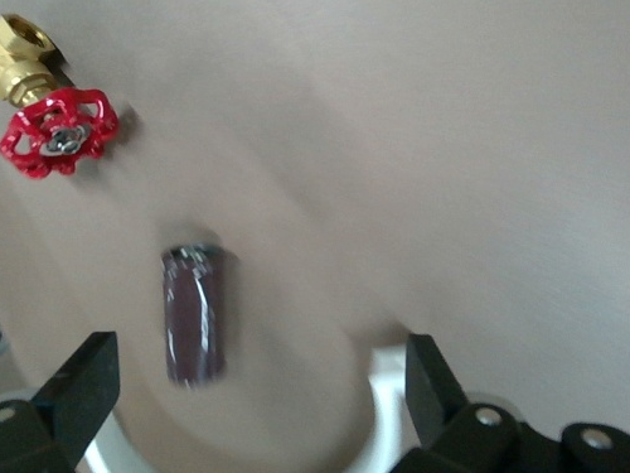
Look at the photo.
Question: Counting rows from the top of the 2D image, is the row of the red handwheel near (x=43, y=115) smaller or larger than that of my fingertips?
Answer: Smaller.

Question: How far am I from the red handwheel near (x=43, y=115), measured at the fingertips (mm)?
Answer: 132 mm.

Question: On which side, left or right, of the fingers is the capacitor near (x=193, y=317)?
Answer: Left.

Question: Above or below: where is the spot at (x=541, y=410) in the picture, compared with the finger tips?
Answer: Below.

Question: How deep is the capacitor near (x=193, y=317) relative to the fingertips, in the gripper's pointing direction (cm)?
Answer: 6.2 cm.

